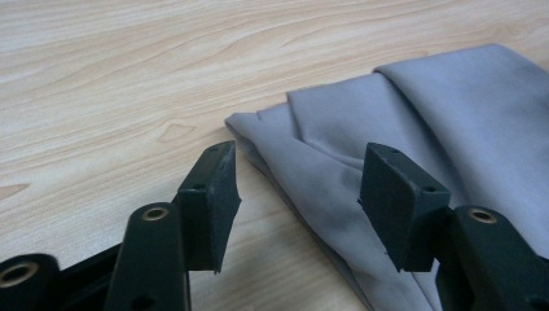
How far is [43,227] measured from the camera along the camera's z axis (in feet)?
0.410

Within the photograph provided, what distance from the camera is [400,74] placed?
165 mm

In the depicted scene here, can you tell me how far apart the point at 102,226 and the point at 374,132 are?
0.137 meters

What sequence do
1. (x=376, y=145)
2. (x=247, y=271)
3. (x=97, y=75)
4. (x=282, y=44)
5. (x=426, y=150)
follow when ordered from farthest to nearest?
(x=282, y=44) → (x=97, y=75) → (x=426, y=150) → (x=247, y=271) → (x=376, y=145)

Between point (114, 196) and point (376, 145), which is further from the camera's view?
point (114, 196)

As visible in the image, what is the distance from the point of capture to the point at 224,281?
0.121 m

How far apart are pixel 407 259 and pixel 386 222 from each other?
1.3 cm

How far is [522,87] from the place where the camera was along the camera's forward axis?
0.190 meters

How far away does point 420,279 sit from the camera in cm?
10.4

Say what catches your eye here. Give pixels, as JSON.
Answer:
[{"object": "folded grey cloth", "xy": [363, 141]}]

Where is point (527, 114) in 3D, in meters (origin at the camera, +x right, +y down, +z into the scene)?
(0.166, -0.026, 0.181)

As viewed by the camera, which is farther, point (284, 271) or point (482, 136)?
point (482, 136)

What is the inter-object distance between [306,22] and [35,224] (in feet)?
0.711

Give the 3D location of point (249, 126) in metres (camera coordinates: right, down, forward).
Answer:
(-0.011, -0.013, 0.129)

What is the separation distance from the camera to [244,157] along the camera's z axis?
153 mm

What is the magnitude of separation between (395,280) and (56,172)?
162mm

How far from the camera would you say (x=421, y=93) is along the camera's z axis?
0.158m

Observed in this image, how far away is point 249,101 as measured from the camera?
0.176 m
